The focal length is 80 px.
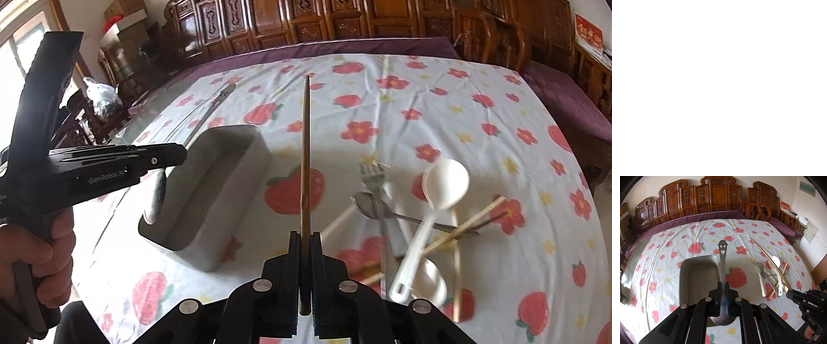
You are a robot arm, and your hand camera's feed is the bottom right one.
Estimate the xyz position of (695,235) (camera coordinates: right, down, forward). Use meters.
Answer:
(-0.161, -0.166, 0.418)

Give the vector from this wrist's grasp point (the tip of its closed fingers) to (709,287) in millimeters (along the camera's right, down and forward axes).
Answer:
(-45, 42, 116)

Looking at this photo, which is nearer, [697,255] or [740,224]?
[697,255]

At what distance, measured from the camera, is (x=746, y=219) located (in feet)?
2.704

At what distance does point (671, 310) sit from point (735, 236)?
17.67 inches

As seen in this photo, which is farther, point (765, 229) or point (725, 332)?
point (765, 229)

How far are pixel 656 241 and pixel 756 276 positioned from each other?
65.1 cm

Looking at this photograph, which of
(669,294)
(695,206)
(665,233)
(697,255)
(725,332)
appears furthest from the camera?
(695,206)

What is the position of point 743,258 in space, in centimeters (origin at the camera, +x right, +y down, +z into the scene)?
(8.4, -2.3, 32.2)

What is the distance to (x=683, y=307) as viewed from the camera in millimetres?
64

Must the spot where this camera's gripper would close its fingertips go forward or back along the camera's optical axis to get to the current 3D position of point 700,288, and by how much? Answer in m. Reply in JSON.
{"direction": "forward", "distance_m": 0.113}

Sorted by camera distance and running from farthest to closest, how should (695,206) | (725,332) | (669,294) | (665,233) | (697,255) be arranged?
(695,206), (665,233), (697,255), (669,294), (725,332)

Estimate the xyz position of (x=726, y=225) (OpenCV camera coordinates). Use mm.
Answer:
(19, -253, 484)

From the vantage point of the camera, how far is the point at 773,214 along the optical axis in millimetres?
1058

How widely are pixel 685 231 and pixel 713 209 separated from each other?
794 mm

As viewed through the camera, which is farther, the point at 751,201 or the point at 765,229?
the point at 751,201

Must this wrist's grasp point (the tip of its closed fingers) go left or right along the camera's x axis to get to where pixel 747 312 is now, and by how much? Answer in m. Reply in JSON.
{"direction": "right", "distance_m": 0.022}

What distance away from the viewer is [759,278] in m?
0.267

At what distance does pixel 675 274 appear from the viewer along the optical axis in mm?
269

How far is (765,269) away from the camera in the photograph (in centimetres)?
29.0

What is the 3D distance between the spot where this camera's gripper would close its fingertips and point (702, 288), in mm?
139

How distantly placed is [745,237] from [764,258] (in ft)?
0.522

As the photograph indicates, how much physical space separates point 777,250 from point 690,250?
0.456 m

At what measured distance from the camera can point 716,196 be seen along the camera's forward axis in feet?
2.724

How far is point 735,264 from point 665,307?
0.309m

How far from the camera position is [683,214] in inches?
36.48

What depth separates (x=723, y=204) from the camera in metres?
0.928
